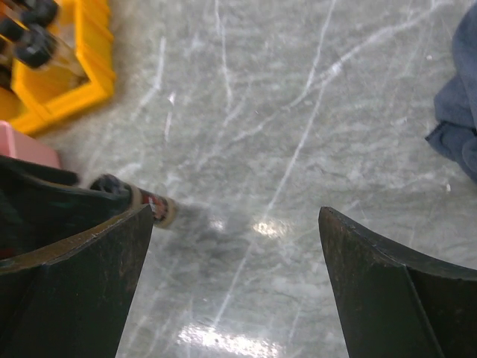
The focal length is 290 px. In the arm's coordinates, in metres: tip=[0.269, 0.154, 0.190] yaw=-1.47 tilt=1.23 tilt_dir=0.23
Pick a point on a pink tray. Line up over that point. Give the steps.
Pink tray: at (17, 145)
Where the gripper would land: (300, 247)
Offset right in the image ≈ -0.363 m
Offset up in the image ≈ 0.136 m
Image right, in the arm's axes = (cos(yaw), sin(yaw)) = (cos(-1.47), sin(-1.47)) = (0.101, -0.995)
Image up, in the arm's axes = (-sin(yaw), cos(yaw)) = (0.995, 0.101)
Move = offset right × image right + offset up × image up = -0.363 × (0.101, -0.995) + 0.136 × (0.995, 0.101) = (0.099, 0.375) m
New position = tip + move = (0.269, 0.154) + (0.099, 0.375) = (0.368, 0.529) m
Length of the move = √(0.099² + 0.375²) = 0.388 m
Lined up before the move (within 0.02 m)? 0.388 ≥ 0.02, so no
